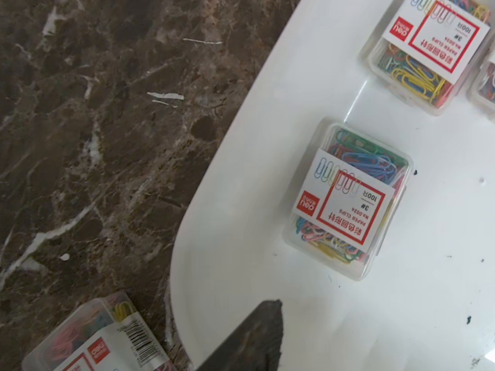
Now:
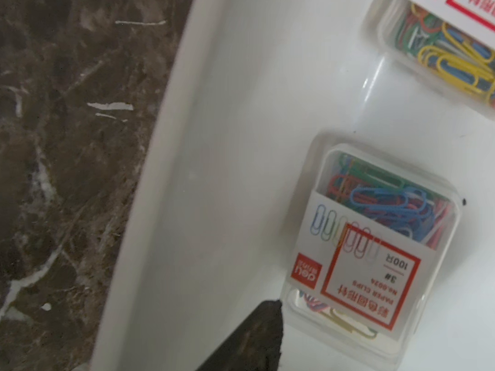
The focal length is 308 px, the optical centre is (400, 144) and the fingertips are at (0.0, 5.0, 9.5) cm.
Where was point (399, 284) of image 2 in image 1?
[370, 211]
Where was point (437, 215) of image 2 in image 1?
[398, 174]
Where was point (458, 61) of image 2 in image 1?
[414, 79]
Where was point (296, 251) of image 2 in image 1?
[302, 190]
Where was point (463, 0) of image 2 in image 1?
[417, 44]
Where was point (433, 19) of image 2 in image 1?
[401, 53]
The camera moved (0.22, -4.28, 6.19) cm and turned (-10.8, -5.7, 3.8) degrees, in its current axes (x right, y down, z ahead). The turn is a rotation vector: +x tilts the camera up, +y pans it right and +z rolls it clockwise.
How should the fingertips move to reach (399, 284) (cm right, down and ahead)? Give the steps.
Match in image 1: (370, 211)
Lens distortion: small
Without the rotation = (370, 211) rotated by (10.8, 5.7, -3.8) degrees = (404, 153)
Shift in y = 153 - 284 = -131 px
Pixels from centre = 153 - 144 = 9 px
Depth = (focal length * move down - pixels from centre * move ahead) / shift = (308 * (-4.28) - 9 * 6.19) / (-131) = (-1318.24 - 55.71) / (-131) = -1373.95 / (-131) = 10.5 cm
Right of the camera ~ 0.0 cm
Down from the camera ~ 4.5 cm
Offset = (right, down, depth) - fingertips = (0.0, 4.5, 10.5) - (0.0, 5.0, 9.5) = (0.0, -0.5, 1.0) cm
Between the fingers? maybe
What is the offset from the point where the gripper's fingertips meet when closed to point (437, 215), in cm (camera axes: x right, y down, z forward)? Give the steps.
Match in image 1: (398, 174)
Lens distortion: small
Without the rotation = (398, 174) rotated by (10.8, 5.7, -3.8) degrees = (429, 115)
Shift in y = 115 - 215 = -100 px
Pixels from centre = 115 - 144 = -29 px
Depth = (focal length * move down - pixels from centre * move ahead) / shift = (308 * (-4.28) - (-29) * 6.19) / (-100) = (-1318.24 - (-179.51)) / (-100) = -1138.73 / (-100) = 11.4 cm
Right of the camera = (x - centre x) * depth / focal length = (437 - 400) * 11.4 / 308 = 1.4 cm
Down from the camera = (y - centre y) * depth / focal length = (215 - 144) * 11.4 / 308 = 2.6 cm
Offset = (right, down, depth) - fingertips = (1.4, 2.6, 11.4) - (0.0, 5.0, 9.5) = (1.4, -2.4, 1.9) cm
Between the fingers? no
